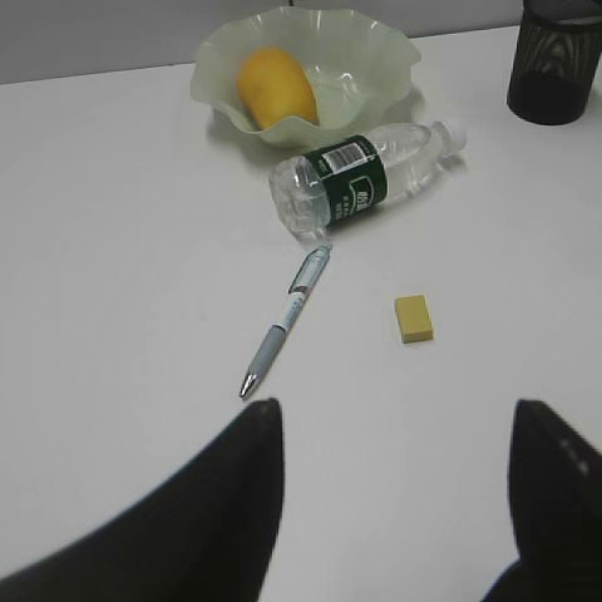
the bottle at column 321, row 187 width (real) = 5.4cm
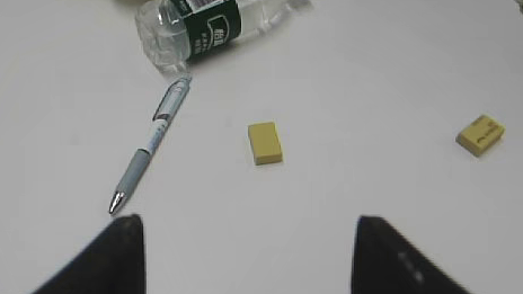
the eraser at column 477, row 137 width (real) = 2.2cm
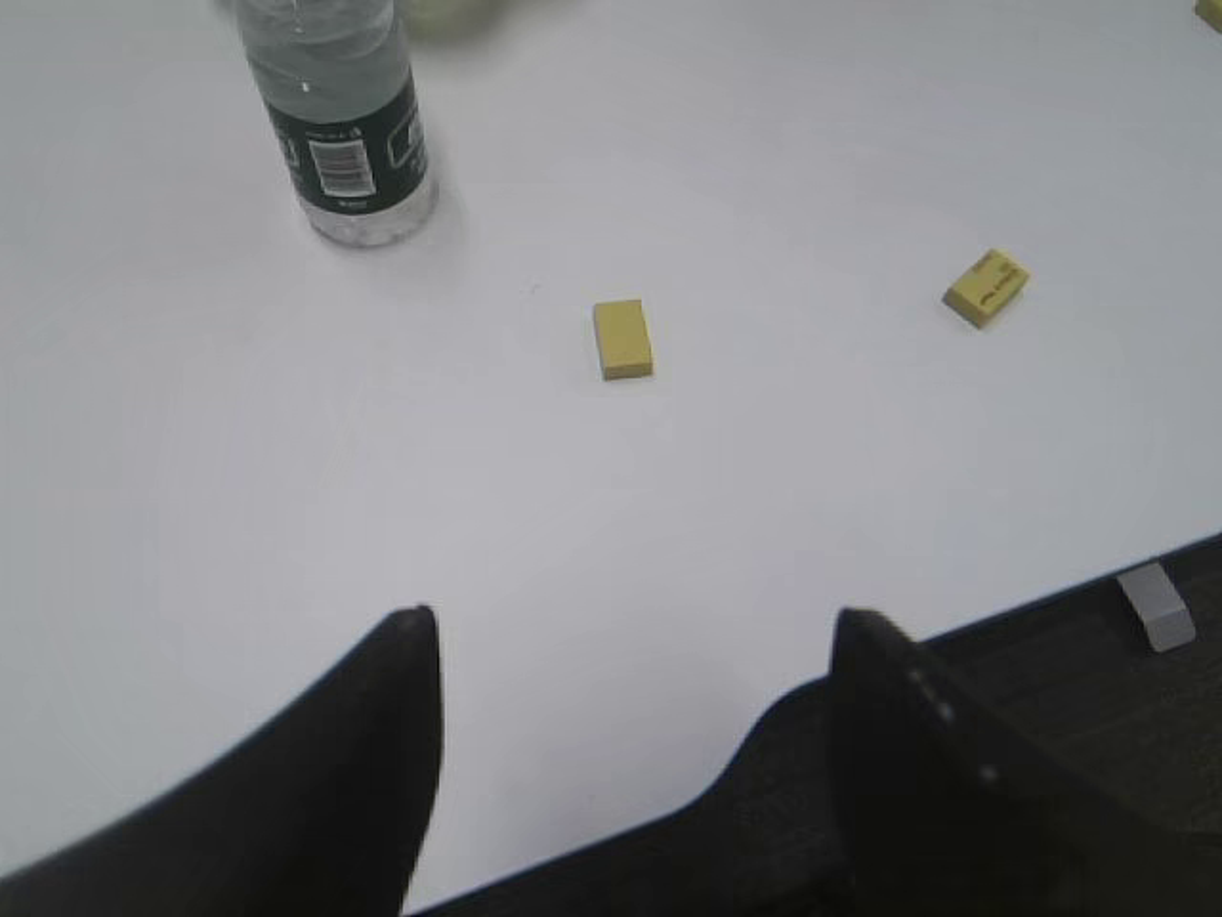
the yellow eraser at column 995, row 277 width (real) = 2.2cm
